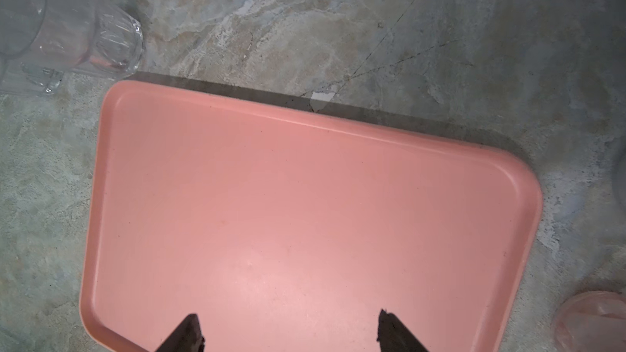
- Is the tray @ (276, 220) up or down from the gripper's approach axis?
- Down
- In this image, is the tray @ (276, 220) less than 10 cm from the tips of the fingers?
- No
